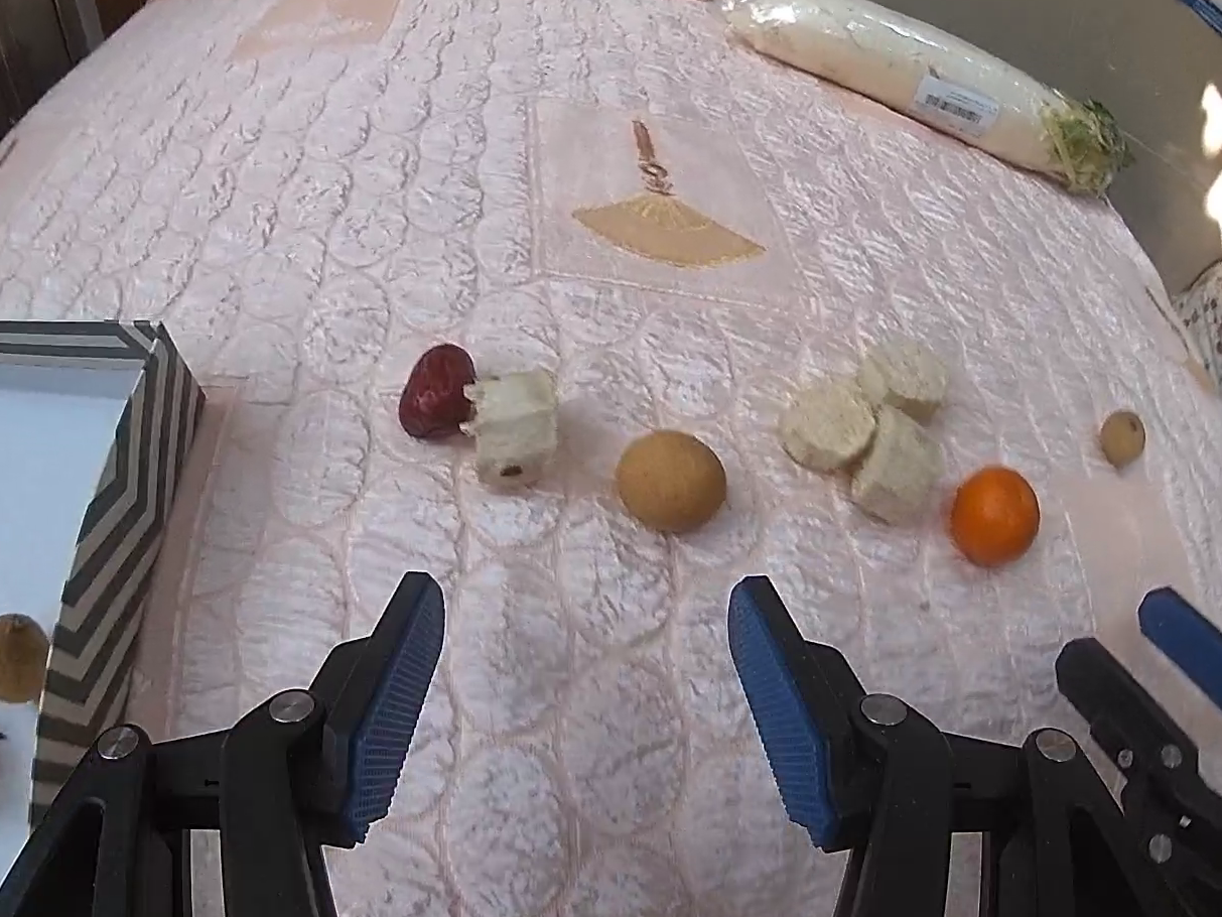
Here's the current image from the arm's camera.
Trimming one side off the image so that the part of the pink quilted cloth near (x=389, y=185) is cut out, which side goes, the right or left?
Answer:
left
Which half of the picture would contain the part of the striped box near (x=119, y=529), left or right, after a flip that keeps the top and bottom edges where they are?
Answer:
right
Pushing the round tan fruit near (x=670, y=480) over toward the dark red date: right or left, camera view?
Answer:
left
